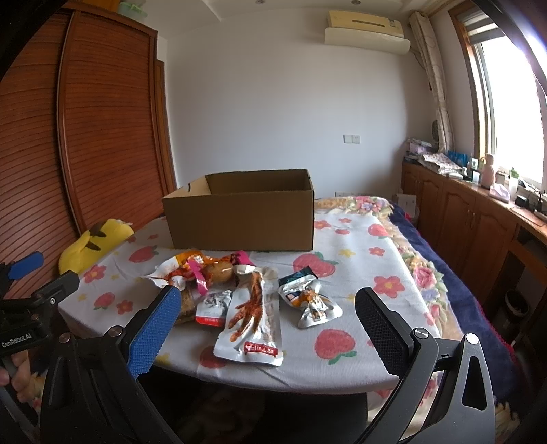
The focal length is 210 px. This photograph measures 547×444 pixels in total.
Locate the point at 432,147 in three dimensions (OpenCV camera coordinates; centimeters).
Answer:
(149.3, -72.3, 138.2)

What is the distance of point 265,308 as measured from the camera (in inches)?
10.09

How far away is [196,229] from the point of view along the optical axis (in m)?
0.403

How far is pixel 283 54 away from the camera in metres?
1.497

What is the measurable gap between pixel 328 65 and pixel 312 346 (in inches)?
84.59

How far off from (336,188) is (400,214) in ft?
3.255

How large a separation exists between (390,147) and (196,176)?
2.072 m

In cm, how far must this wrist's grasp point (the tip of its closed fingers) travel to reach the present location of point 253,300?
15.7

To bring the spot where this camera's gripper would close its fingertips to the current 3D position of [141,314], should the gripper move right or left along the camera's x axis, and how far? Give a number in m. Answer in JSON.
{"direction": "left", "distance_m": 0.056}

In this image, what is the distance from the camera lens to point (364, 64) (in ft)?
4.634

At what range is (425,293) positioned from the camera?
1.756 ft

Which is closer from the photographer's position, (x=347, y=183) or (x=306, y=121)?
(x=306, y=121)

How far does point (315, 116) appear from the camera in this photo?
5.731 ft

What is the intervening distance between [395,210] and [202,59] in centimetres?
223.3

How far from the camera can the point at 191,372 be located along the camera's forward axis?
0.180 m

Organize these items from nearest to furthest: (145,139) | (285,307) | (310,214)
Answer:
(285,307)
(310,214)
(145,139)

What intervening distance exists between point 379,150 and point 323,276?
1944 mm

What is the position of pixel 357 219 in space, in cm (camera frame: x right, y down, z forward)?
(22.8, -1.9, 51.1)

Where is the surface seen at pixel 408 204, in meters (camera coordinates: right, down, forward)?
(1.282, -0.206, 1.630)

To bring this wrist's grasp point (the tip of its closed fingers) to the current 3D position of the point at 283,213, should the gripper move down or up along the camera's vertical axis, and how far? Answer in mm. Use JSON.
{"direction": "up", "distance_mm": 58}

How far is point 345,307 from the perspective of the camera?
0.854ft

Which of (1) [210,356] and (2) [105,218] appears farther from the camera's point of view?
(2) [105,218]

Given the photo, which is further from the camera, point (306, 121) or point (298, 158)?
point (298, 158)

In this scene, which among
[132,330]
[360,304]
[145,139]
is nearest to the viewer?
[132,330]

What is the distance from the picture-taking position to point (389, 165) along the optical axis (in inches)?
71.40

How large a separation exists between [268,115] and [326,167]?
0.757 metres

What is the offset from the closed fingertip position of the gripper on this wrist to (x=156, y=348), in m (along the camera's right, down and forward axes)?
(-0.050, 0.017, -0.059)
